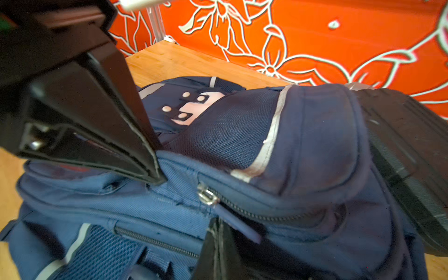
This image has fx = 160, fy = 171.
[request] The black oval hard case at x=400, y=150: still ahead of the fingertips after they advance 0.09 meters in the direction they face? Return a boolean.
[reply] True
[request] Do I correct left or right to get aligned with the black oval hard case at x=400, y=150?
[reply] Right.
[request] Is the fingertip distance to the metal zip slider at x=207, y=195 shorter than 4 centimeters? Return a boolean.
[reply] True
